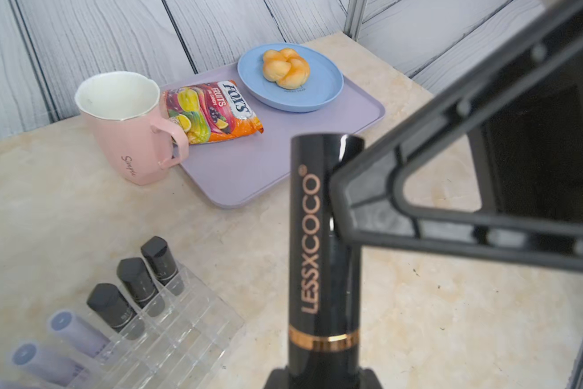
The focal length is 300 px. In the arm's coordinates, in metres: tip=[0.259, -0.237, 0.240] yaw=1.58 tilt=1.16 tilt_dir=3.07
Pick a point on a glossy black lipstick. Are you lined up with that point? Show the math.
Glossy black lipstick: at (322, 270)
Going straight down, the gripper lands at: (313, 376)
Error right in the picture ~ -0.004 m
Error up in the picture ~ 0.015 m
Picture right, in the arm's axes = (cos(yaw), sin(yaw)) = (cos(1.58), sin(1.58)) = (-0.009, 1.000)
Picture up, in the arm's axes = (-sin(yaw), cos(yaw)) = (-1.000, -0.009)
Move = error right * picture right + error up * picture up = -0.004 * (-0.009, 1.000) + 0.015 * (-1.000, -0.009) = (-0.015, -0.004) m
Goal = tip + move = (0.259, -0.237) + (-0.015, -0.004) = (0.244, -0.241) m
Distance to move = sqrt((-0.015)**2 + (-0.004)**2) = 0.016 m
Lined up (within 0.02 m)? 0.016 < 0.02, so yes
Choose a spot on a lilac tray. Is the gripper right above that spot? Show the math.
Lilac tray: at (268, 155)
Going straight down, the gripper lands at: (313, 376)
Error right in the picture ~ -0.030 m
Error up in the picture ~ 0.321 m
Picture right, in the arm's axes = (cos(yaw), sin(yaw)) = (cos(1.58), sin(1.58)) = (-0.009, 1.000)
Picture up, in the arm's axes = (-sin(yaw), cos(yaw)) = (-1.000, -0.009)
Move = error right * picture right + error up * picture up = -0.030 * (-0.009, 1.000) + 0.321 * (-1.000, -0.009) = (-0.321, -0.033) m
Goal = tip + move = (0.259, -0.237) + (-0.321, -0.033) = (-0.062, -0.270) m
Distance to move = sqrt((-0.321)**2 + (-0.033)**2) = 0.323 m
Lined up (within 0.02 m)? 0.323 >= 0.02, so no
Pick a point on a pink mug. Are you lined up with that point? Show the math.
Pink mug: at (124, 132)
Going straight down, the gripper lands at: (313, 376)
Error right in the picture ~ -0.180 m
Error up in the picture ~ 0.239 m
Picture right, in the arm's axes = (cos(yaw), sin(yaw)) = (cos(1.58), sin(1.58)) = (-0.009, 1.000)
Picture up, in the arm's axes = (-sin(yaw), cos(yaw)) = (-1.000, -0.009)
Move = error right * picture right + error up * picture up = -0.180 * (-0.009, 1.000) + 0.239 * (-1.000, -0.009) = (-0.237, -0.182) m
Goal = tip + move = (0.259, -0.237) + (-0.237, -0.182) = (0.022, -0.419) m
Distance to move = sqrt((-0.237)**2 + (-0.182)**2) = 0.299 m
Lined up (within 0.02 m)? 0.299 >= 0.02, so no
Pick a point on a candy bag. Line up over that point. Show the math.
Candy bag: at (212, 110)
Going straight down, the gripper lands at: (313, 376)
Error right in the picture ~ -0.117 m
Error up in the picture ~ 0.359 m
Picture right, in the arm's axes = (cos(yaw), sin(yaw)) = (cos(1.58), sin(1.58)) = (-0.009, 1.000)
Picture up, in the arm's axes = (-sin(yaw), cos(yaw)) = (-1.000, -0.009)
Move = error right * picture right + error up * picture up = -0.117 * (-0.009, 1.000) + 0.359 * (-1.000, -0.009) = (-0.358, -0.120) m
Goal = tip + move = (0.259, -0.237) + (-0.358, -0.120) = (-0.099, -0.357) m
Distance to move = sqrt((-0.358)**2 + (-0.120)**2) = 0.378 m
Lined up before moving (within 0.02 m)? 0.378 >= 0.02, so no
